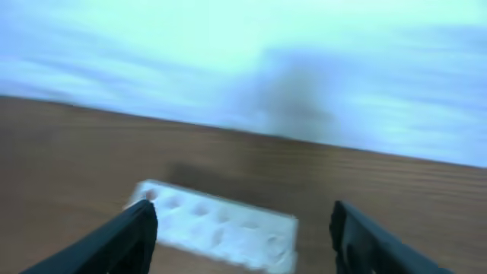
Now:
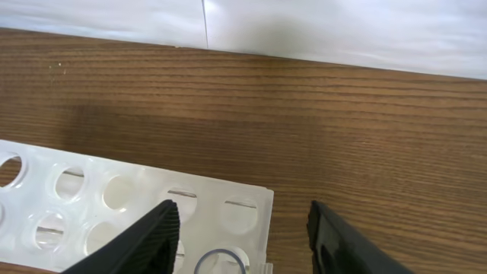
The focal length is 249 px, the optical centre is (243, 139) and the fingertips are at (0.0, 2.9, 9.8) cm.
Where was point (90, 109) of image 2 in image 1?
[185, 167]
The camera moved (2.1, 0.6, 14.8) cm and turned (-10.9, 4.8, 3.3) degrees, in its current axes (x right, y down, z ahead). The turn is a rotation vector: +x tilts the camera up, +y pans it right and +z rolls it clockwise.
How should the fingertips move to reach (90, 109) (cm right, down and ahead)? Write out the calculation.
In image 1: (185, 167)
Lens distortion: small
Corrected for the turn = (185, 167) rotated by (10.9, -4.8, -3.3) degrees = (163, 124)
Shift in x = 163 - 90 = 73 px
Pixels from centre = 163 - 243 = -80 px
Depth = (focal length * move right - pixels from centre * move ahead) / shift = (249 * 2.1 - (-80) * 14.8) / 73 = (522.9 - (-1184)) / 73 = 1706.9 / 73 = 23.4 cm
Right of the camera = (x - centre x) * depth / focal length = (90 - 243) * 23.4 / 249 = -14.4 cm
Down from the camera = (y - centre y) * depth / focal length = (109 - 139) * 23.4 / 249 = -2.8 cm
From the fingertips = (right, down, depth) - fingertips = (-14.4, -2.8, 23.4) - (0.0, 2.9, 9.8) = (-14.4, -5.7, 13.6) cm
Between the fingers? no
